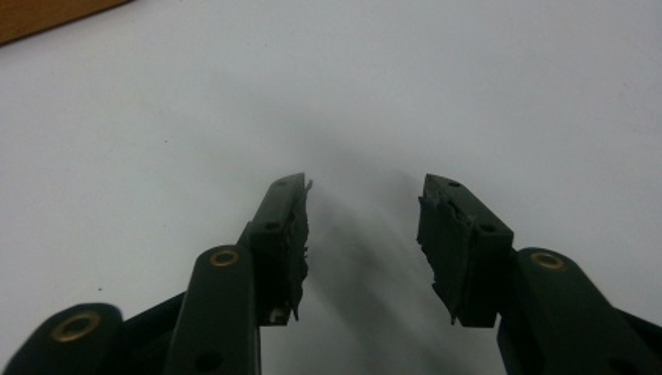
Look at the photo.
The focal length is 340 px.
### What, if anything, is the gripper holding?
Nothing.

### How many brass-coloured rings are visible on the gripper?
There are three brass-coloured rings visible on the gripper.

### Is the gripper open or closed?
It is open.

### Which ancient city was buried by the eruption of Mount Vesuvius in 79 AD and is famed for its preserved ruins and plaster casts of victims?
Pompeii.

### Judging from the image, how far is pixel (642, 99) from pixel (30, 71)? Measure in centimeters.
Straight line: 27.5 cm.

### closest to cam between pixel (21, 83) and pixel (430, 272)?
Pixel (430, 272), it seems.

### How far is the spot near (47, 16) located from pixel (430, 272)? Measure in centimeters.
Approximately 19.9 cm.

